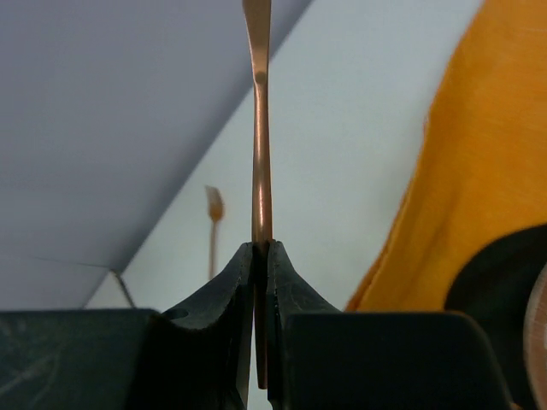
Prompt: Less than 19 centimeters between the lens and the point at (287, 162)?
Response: No.

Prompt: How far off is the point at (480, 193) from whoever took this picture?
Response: 28.7 centimeters.

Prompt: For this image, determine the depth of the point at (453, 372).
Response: 3.0 centimeters.

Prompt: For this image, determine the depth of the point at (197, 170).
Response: 55.4 centimeters.

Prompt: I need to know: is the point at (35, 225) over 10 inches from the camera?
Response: Yes.

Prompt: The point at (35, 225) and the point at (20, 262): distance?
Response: 6.5 centimeters.

